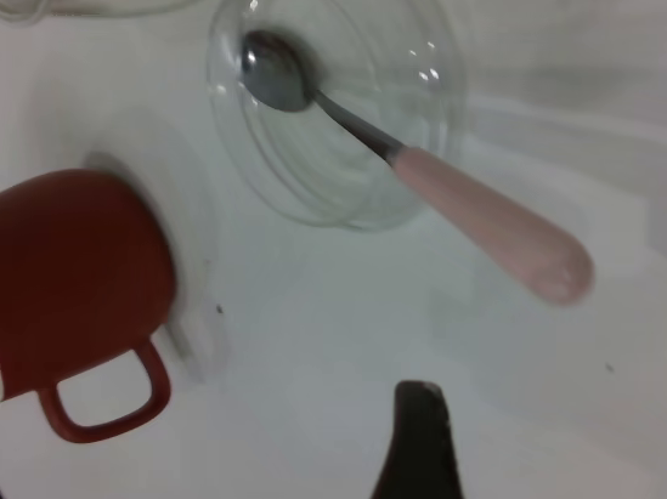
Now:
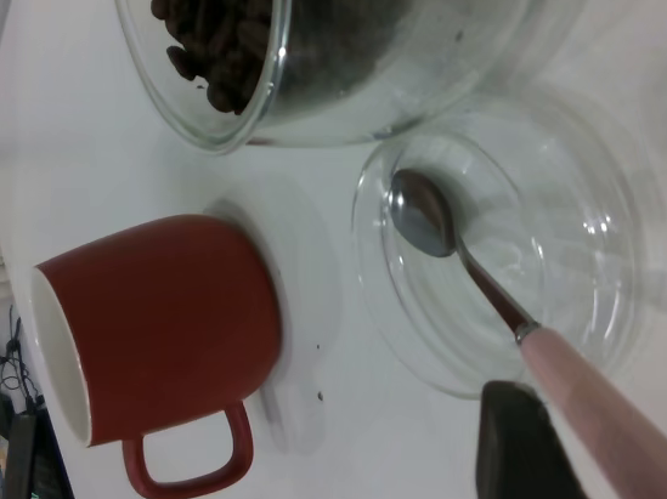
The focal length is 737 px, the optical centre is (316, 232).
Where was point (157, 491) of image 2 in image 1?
[83, 433]
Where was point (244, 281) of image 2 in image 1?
[127, 219]
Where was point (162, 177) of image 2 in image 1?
[35, 157]
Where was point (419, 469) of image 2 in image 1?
[313, 339]
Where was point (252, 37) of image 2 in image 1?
out of view
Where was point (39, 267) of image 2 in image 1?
out of view
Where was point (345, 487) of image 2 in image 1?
[259, 388]
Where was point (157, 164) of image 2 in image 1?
[28, 145]
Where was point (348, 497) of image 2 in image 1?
[263, 396]
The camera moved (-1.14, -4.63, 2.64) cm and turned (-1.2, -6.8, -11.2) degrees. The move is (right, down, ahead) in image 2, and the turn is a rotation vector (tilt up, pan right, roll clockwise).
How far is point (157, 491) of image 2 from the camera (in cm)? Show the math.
In image 1: (83, 433)
Lens distortion: small
With the camera's turn undone = (83, 433) rotated by (1.2, 6.8, 11.2) degrees = (145, 372)
Shift in y = 372 - 491 = -119 px
Pixels from centre = 372 - 232 = 140 px
Depth = (focal length × move down - pixels from centre × move ahead) / shift = (737 × (-4.63) - 140 × 2.64) / (-119) = (-3412.31 - 369.6) / (-119) = -3781.91 / (-119) = 31.8 cm
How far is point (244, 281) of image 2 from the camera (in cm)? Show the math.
In image 1: (127, 219)
Lens distortion: small
With the camera's turn undone = (127, 219) rotated by (1.2, 6.8, 11.2) degrees = (225, 177)
Shift in y = 177 - 281 = -104 px
Pixels from centre = 177 - 232 = -55 px
Depth = (focal length × move down - pixels from centre × move ahead) / shift = (737 × (-4.63) - (-55) × 2.64) / (-104) = (-3412.31 - (-145.2)) / (-104) = -3267.11 / (-104) = 31.4 cm
